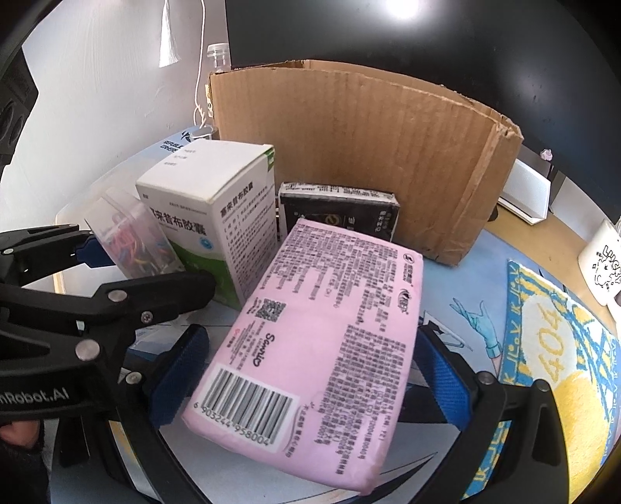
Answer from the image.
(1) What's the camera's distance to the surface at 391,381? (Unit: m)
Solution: About 0.067 metres.
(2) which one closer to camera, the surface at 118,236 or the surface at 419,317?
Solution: The surface at 118,236.
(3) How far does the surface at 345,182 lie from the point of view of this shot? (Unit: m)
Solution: About 0.149 metres.
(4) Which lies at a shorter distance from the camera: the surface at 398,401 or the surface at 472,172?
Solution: The surface at 398,401.
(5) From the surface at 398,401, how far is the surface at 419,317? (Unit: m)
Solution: About 0.076 metres.
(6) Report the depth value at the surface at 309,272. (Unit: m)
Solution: About 0.095 metres.
